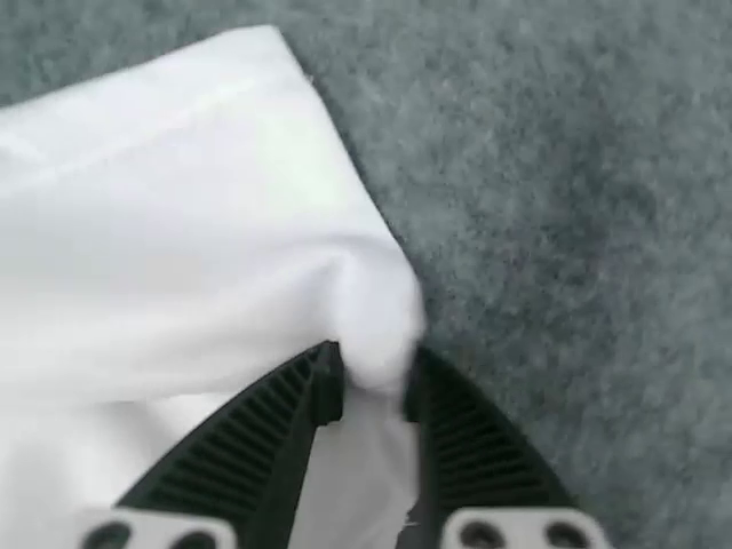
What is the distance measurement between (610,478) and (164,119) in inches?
6.30

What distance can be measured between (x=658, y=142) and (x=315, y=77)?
103mm

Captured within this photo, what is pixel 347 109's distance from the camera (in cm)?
14.8

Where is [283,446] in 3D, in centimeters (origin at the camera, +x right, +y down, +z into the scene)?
(-1.5, 3.3, 9.7)

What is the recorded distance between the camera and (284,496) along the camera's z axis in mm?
96

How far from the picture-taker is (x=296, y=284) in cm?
13.8

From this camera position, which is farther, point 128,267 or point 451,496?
point 128,267

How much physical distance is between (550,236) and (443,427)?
0.238 feet

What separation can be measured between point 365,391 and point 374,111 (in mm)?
78

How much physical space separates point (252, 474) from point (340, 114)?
0.323 feet

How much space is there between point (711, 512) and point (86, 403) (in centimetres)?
17.5

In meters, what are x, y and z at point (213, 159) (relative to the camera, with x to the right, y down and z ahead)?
(-0.041, -0.030, 0.143)

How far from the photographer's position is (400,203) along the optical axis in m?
0.147

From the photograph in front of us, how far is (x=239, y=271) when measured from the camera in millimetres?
137

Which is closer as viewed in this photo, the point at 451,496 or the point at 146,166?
the point at 451,496

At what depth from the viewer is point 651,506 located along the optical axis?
145 mm

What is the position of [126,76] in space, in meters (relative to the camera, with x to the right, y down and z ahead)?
(-0.067, -0.055, 0.148)

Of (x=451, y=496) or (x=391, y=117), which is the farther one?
(x=391, y=117)

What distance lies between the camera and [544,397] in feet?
0.474

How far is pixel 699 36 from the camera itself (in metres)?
0.159

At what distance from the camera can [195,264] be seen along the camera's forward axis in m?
0.136
